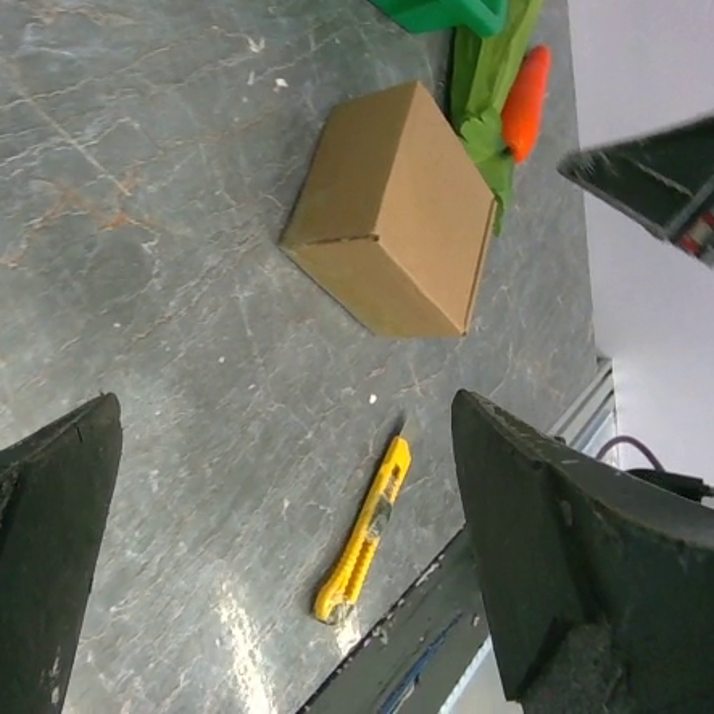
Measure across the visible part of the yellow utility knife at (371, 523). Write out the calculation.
Real span: about 12.5 cm
Edge pixels: (325, 621), (408, 448)
Apparent span = sqrt((408 - 325)^2 + (621 - 448)^2) = 192 px
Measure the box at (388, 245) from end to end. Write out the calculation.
Real span: about 12.8 cm
Edge pixels: (361, 319), (440, 111)
Apparent span = sqrt((440 - 361)^2 + (319 - 111)^2) = 222 px
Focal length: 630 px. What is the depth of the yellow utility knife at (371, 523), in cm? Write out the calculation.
Distance from the camera = focal length * real span / apparent span = 630 * 12.5 / 192 = 41.0 cm
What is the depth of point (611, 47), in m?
0.698
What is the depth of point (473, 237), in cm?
38.8
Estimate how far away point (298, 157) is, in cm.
35.9
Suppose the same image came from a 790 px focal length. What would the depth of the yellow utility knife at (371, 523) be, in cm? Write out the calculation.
Distance from the camera = focal length * real span / apparent span = 790 * 12.5 / 192 = 51.4 cm
